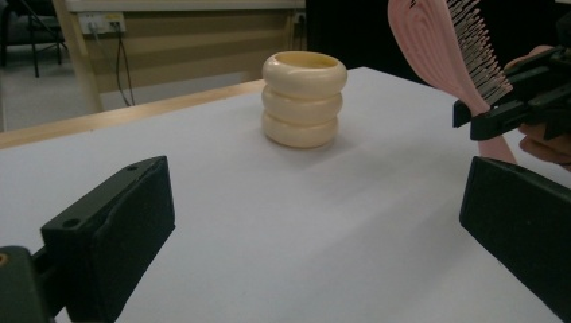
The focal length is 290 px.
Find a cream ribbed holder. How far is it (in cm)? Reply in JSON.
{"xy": [303, 76], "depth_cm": 31.5}
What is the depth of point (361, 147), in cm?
37.9
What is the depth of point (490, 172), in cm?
8.1
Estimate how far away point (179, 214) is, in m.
0.259
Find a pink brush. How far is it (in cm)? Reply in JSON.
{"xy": [437, 26], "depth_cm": 19.3}
